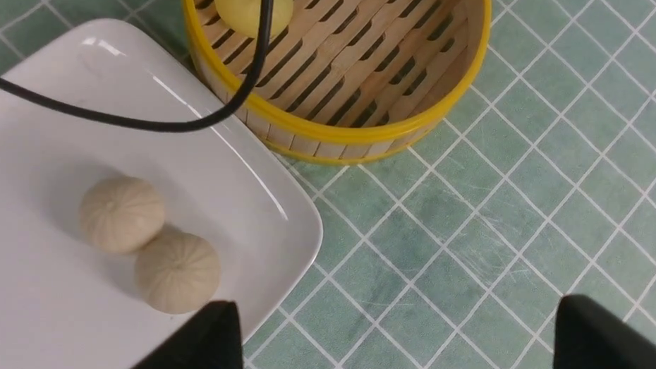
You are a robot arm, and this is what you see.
Give me the range from the camera to pixel 109,120.
A) 13.9 cm
B) 46.6 cm
C) 25.5 cm
D) 7.6 cm
=> B
Estimate the distance that separates pixel 209,8 and pixel 557,197.
A) 31.1 cm
B) 64.3 cm
C) 15.1 cm
=> A
Roughly how far is pixel 52,200 from pixel 652,80 in the actual scene?
A) 15.1 cm
B) 50.1 cm
C) 91.1 cm
D) 27.5 cm
=> B
Guess how far pixel 652,80 is from the lens.
A) 55.9 cm
B) 31.1 cm
=> A
What depth would a depth sensor at the camera report for pixel 209,8?
A) 10.1 cm
B) 47.9 cm
C) 104.4 cm
D) 22.0 cm
=> B
